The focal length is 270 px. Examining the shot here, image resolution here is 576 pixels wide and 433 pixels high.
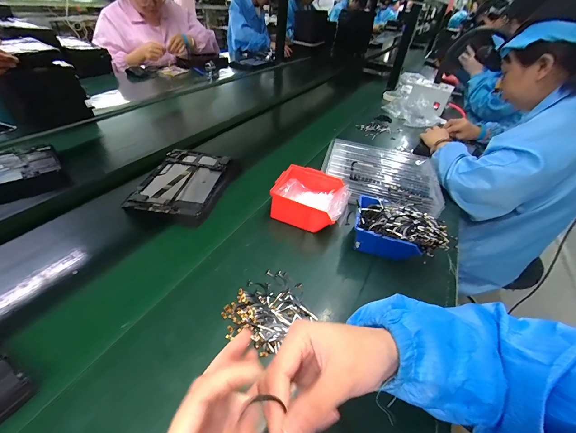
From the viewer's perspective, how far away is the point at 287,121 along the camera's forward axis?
1.643 meters

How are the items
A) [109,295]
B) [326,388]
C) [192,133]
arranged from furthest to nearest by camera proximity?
[192,133] > [109,295] > [326,388]

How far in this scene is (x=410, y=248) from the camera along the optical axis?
449mm

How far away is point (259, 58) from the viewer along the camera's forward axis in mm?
1402

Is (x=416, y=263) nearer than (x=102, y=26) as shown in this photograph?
Yes

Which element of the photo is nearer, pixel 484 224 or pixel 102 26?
pixel 484 224

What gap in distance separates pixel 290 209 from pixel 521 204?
53.5 centimetres

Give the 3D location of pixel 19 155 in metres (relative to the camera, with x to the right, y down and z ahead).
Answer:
(-0.576, -0.131, 0.577)

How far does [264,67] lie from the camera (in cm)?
143.4

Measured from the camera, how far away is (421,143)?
797mm

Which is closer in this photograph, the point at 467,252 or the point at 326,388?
the point at 326,388

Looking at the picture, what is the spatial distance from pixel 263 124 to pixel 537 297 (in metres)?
1.632

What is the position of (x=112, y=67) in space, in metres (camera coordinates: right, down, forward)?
(-0.727, -0.617, 1.115)

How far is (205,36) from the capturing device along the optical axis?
4.086ft

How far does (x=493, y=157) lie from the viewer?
0.579m

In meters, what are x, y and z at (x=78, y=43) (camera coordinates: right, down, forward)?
(-0.801, -0.661, 1.029)

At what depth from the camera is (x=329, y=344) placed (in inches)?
7.69

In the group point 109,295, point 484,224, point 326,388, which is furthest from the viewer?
point 484,224

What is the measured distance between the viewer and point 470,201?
62.6 cm

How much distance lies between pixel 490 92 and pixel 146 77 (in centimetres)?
130.5

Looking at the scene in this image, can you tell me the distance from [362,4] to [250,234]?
2150 millimetres

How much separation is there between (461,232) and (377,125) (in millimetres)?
442

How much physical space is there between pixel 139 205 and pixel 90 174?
47.3 centimetres
